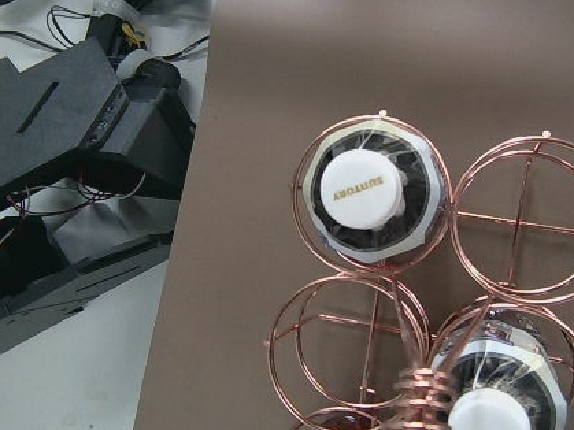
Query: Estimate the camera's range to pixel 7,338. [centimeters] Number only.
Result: 57.3
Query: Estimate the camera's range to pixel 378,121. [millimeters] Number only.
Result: 277
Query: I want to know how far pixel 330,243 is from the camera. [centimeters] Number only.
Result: 27.8
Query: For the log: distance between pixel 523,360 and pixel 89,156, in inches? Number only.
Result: 13.3
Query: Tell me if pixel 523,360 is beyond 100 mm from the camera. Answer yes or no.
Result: Yes.
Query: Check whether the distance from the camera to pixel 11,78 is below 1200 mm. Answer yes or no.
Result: Yes.
